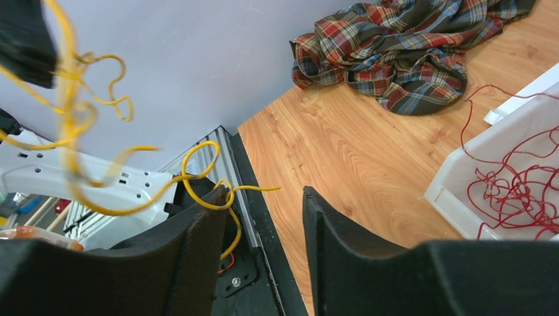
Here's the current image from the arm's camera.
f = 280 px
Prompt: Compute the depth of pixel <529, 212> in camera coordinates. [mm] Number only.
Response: 298

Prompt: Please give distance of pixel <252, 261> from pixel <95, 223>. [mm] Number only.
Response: 560

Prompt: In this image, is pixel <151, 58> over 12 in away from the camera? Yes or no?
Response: yes

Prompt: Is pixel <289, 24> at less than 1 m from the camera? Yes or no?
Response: yes

